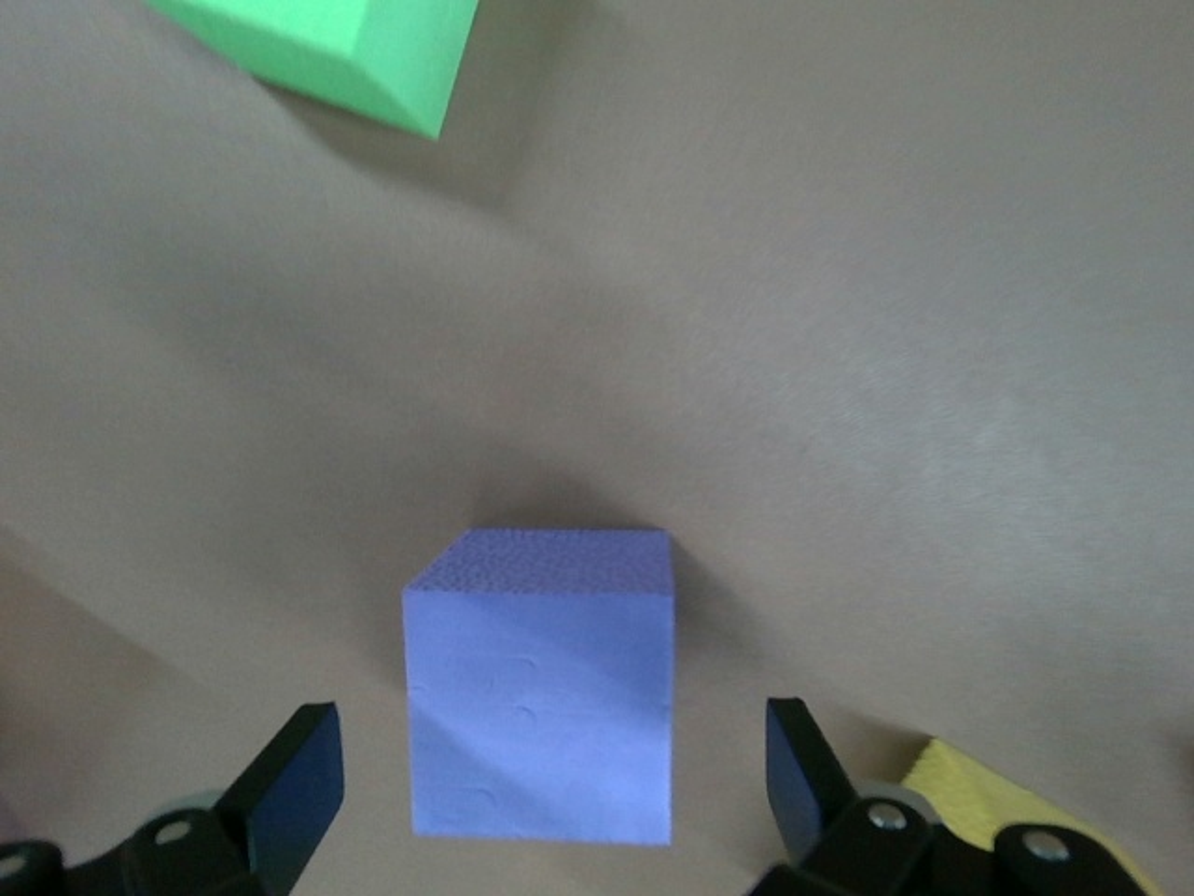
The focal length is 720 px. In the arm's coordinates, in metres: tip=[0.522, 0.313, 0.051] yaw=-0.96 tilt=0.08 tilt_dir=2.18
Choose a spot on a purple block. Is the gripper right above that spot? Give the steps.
Purple block: pixel (541, 630)
Going straight down, the gripper lands at: (554, 713)
Offset right in the picture ≈ -0.001 m
Offset up in the picture ≈ 0.023 m
Picture right, in the arm's axes = (cos(yaw), sin(yaw)) = (cos(-0.96), sin(-0.96)) = (0.574, -0.819)
Picture up, in the arm's axes = (-sin(yaw), cos(yaw)) = (0.819, 0.574)
Move = offset right · picture right + offset up · picture up = -0.001 · (0.574, -0.819) + 0.023 · (0.819, 0.574) = (0.018, 0.014) m
New position = tip + move = (0.522, 0.313) + (0.018, 0.014) = (0.540, 0.327) m
Distance to move = √(0.018² + 0.014²) = 0.023 m
Lined up (within 0.02 m)? 0.023 ≥ 0.02, so no
